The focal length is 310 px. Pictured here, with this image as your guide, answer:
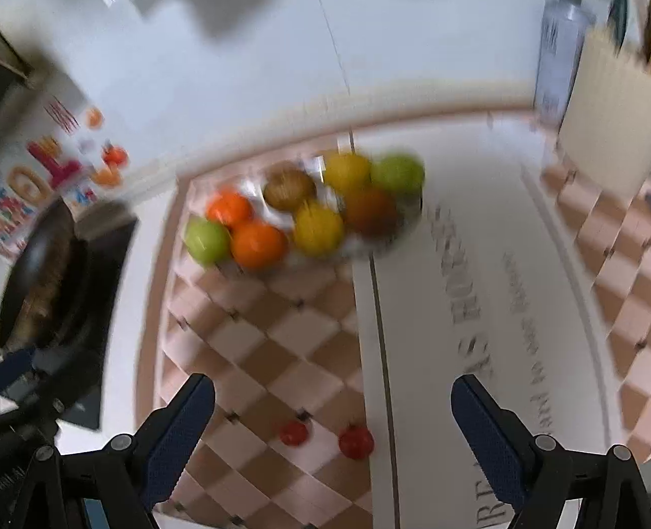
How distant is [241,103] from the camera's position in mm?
440

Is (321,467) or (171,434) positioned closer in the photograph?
(171,434)

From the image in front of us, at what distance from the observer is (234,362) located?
1.077ft

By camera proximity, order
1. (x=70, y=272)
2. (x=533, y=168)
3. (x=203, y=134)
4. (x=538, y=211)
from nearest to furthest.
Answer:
1. (x=538, y=211)
2. (x=533, y=168)
3. (x=70, y=272)
4. (x=203, y=134)

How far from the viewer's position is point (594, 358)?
0.216 metres

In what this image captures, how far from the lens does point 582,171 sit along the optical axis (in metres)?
0.302

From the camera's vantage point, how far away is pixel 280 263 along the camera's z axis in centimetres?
34.4

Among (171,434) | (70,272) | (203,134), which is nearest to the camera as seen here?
(171,434)

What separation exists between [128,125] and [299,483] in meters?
0.591

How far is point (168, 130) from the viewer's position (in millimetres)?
458

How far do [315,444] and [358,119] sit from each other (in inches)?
18.36

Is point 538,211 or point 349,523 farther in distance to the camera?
point 538,211

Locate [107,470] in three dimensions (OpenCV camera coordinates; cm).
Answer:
(-5.5, 4.9, 4.9)

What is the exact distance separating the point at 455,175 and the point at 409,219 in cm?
11.2

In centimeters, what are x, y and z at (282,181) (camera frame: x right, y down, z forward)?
(-5.1, -9.8, 35.3)

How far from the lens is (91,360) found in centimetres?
39.5

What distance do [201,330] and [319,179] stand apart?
0.248 metres

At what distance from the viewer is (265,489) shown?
25.0cm

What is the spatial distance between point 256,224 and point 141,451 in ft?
0.954

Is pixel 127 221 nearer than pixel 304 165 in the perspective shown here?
No

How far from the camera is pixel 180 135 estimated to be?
474 millimetres

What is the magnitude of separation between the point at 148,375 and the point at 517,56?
73.2 cm

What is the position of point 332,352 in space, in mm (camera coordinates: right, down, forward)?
(7, 89, 304)
